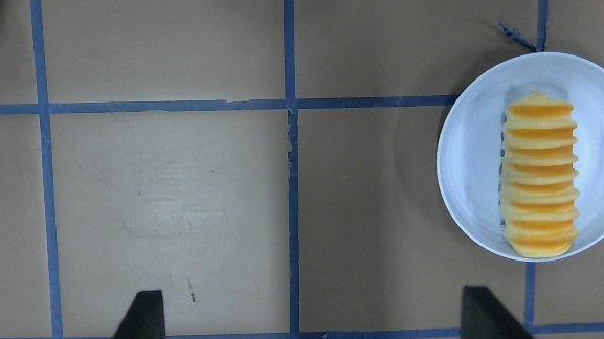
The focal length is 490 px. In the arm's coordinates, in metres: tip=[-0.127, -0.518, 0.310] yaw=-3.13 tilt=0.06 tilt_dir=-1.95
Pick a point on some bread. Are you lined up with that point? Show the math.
Bread: at (539, 175)
Going straight down, the gripper lands at: (280, 163)
Error right in the image ~ 0.232 m
Error up in the image ~ -0.009 m
Image right, in the arm's axes = (cos(yaw), sin(yaw)) = (cos(-3.13), sin(-3.13)) = (-1.000, -0.012)
Image up, in the arm's axes = (-sin(yaw), cos(yaw)) = (0.012, -1.000)
Move = error right * image right + error up * image up = 0.232 * (-1.000, -0.012) + (-0.009) * (0.012, -1.000) = (-0.232, 0.006) m
Target = tip + move = (-0.127, -0.518) + (-0.232, 0.006) = (-0.359, -0.512) m
Length of the move = sqrt((-0.232)**2 + 0.006**2) = 0.232 m
Lined up (within 0.02 m)? 0.232 >= 0.02, so no
